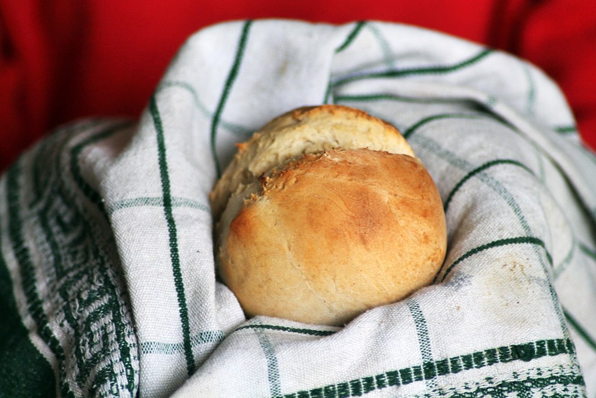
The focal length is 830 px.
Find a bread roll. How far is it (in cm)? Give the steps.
Position in the image: (327, 218)
Edges: (216, 234), (440, 202)
Size in pixels = sqrt((440 - 216)^2 + (234 - 202)^2) = 226 px
True size: about 9.3 cm
Depth = focal length * true size / size in pixels = 830 * 9.3 / 226 = 34.2 cm
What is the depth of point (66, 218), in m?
0.434
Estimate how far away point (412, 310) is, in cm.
32.9
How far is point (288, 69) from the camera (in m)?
0.445
